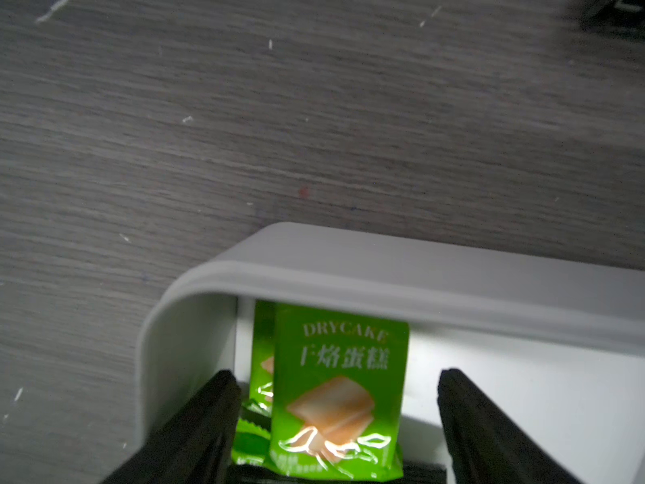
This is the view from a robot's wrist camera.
Operator: The gripper needs to line up with the green DRYCAKE packet at (x=340, y=355); what side-to-side move does that take?
Robot: 4 millimeters to the right
Operator: how far is the green DRYCAKE packet at (x=340, y=355) off the gripper line vertically in the hand cam
Robot: 15 millimeters up
